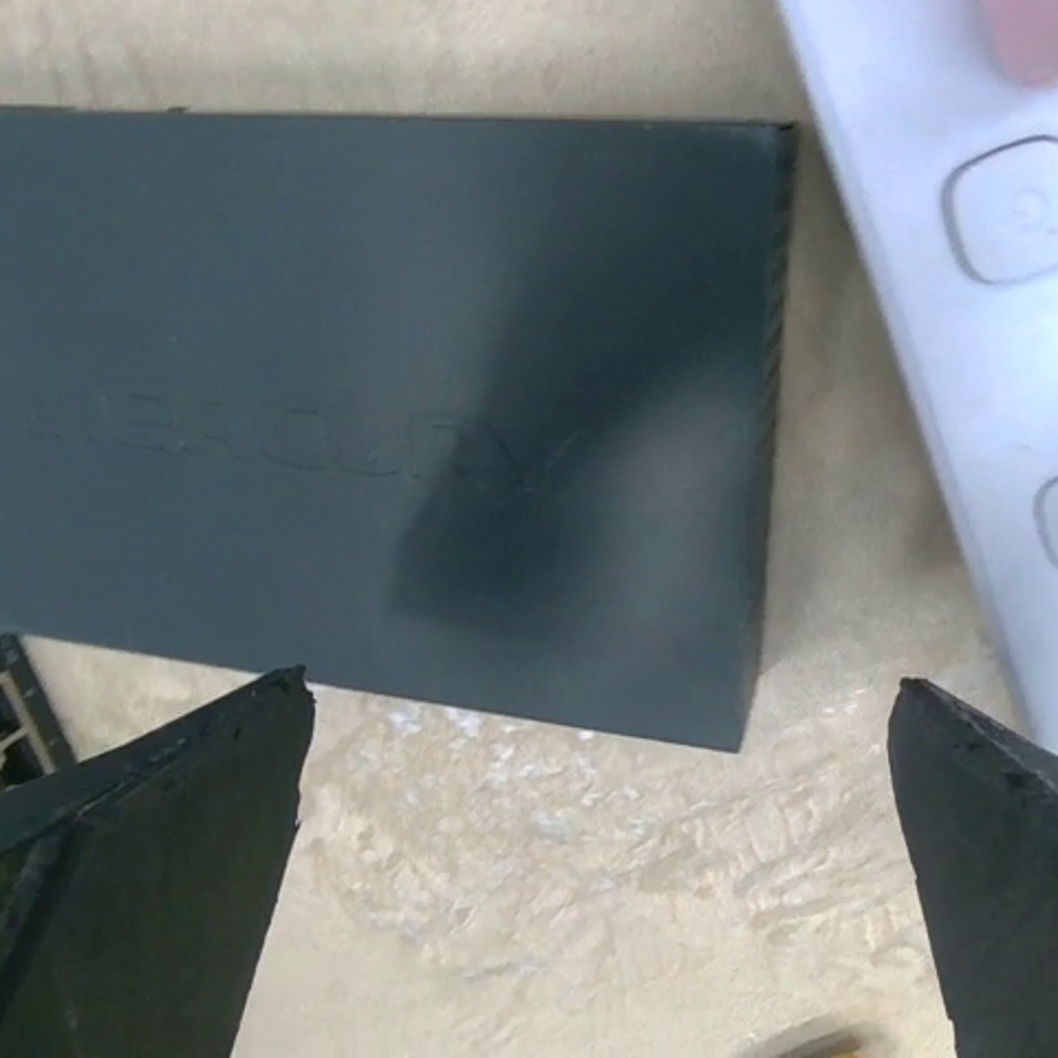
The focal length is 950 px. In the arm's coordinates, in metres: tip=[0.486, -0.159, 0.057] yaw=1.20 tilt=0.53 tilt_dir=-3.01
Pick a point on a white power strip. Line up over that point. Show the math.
White power strip: pixel (1054, 336)
Spot straight below the gripper: (623, 655)
Gap right in the image ≈ 0.058 m
Gap up in the image ≈ 0.058 m
Image right, in the arm's axes = (cos(yaw), sin(yaw)) = (cos(1.20), sin(1.20)) = (0.362, 0.932)
Image up, in the arm's axes = (-sin(yaw), cos(yaw)) = (-0.932, 0.362)
Move = gap right * image right + gap up * image up = 0.058 * (0.362, 0.932) + 0.058 * (-0.932, 0.362) = (-0.033, 0.075) m
Goal = tip + move = (0.486, -0.159) + (-0.033, 0.075) = (0.453, -0.084) m
Length of the move = sqrt((-0.033)^2 + 0.075^2) = 0.082 m
Lined up before the move (within 0.02 m)? 0.082 >= 0.02, so no
